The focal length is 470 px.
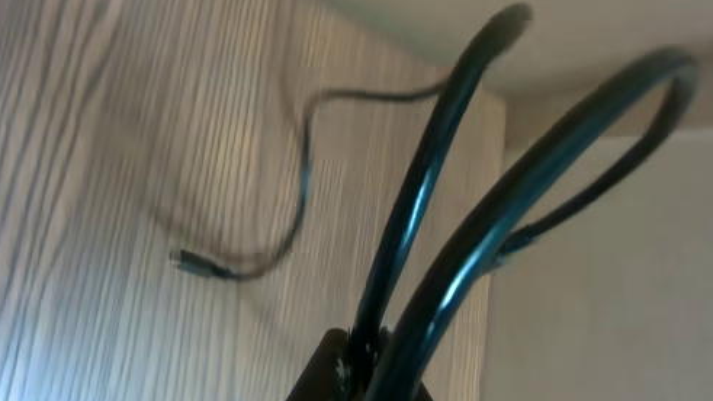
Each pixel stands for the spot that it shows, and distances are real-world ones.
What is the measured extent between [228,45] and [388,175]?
0.538 ft

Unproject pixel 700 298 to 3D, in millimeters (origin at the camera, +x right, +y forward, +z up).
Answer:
(256, 343, -73)

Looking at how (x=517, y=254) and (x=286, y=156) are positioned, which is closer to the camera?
(x=286, y=156)

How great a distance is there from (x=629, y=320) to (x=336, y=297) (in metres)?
0.24

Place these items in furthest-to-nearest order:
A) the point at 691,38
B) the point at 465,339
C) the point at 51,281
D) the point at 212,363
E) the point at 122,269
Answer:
the point at 465,339 → the point at 691,38 → the point at 212,363 → the point at 122,269 → the point at 51,281

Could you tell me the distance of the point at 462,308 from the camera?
451mm

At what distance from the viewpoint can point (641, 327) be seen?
1.215ft

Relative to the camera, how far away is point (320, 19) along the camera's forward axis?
14.40 inches

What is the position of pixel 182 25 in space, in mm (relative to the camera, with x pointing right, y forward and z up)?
(-112, 302, 113)

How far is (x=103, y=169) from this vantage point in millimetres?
273

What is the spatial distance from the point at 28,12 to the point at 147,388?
222 millimetres

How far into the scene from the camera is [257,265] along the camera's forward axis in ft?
1.08

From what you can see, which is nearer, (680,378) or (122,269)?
(122,269)

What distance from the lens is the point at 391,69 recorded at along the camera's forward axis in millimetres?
409

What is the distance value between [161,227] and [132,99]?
7.9 centimetres

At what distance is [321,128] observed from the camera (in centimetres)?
36.3

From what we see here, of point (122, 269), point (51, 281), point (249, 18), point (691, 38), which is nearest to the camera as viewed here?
point (51, 281)

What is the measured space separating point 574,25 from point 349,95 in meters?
0.19

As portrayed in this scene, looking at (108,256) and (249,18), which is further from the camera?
(249,18)

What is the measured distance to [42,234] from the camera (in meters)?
0.26

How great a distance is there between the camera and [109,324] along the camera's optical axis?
0.27 m

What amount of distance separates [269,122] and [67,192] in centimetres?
13.3

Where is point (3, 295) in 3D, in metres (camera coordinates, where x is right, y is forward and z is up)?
(-0.181, 0.244, -0.049)
